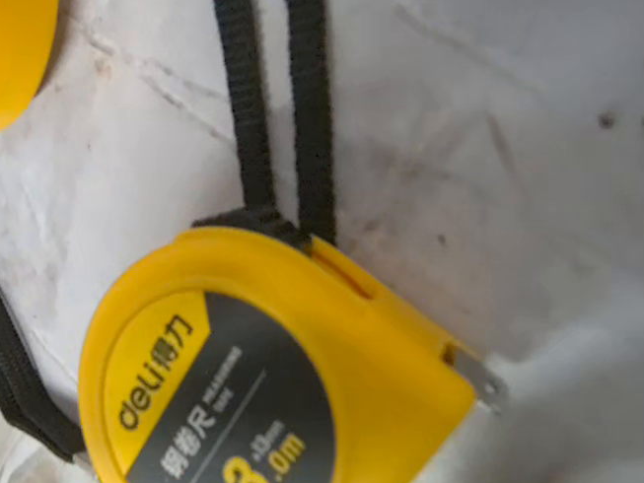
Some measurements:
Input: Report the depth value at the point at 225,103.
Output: 12.2 cm
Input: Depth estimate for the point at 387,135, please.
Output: 11.1 cm
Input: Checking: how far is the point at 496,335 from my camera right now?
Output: 10.9 cm
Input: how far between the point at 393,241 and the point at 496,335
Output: 2.0 cm
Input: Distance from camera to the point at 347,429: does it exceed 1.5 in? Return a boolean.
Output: true
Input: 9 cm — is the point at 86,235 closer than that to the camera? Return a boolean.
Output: false
